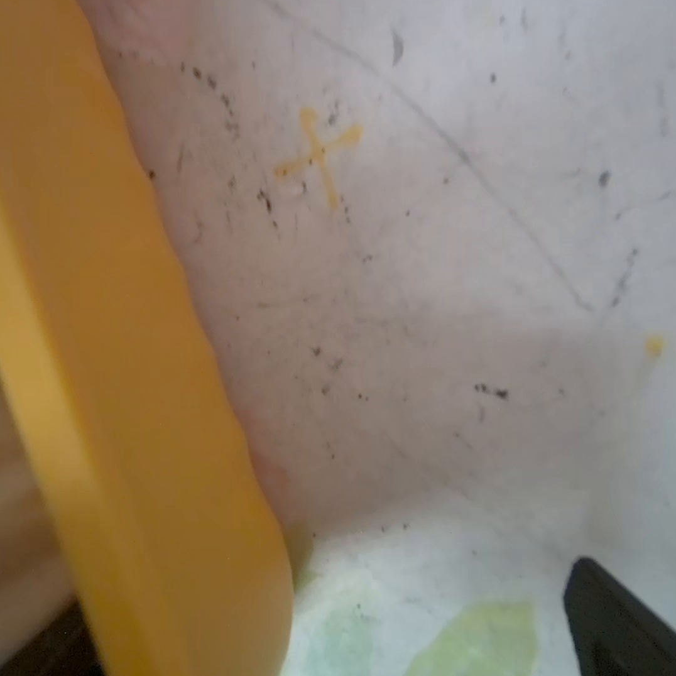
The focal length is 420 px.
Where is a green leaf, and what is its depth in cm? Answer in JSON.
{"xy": [476, 661], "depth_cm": 11.7}
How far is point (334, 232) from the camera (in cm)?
11.7
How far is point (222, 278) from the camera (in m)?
0.124
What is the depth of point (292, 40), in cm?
11.5
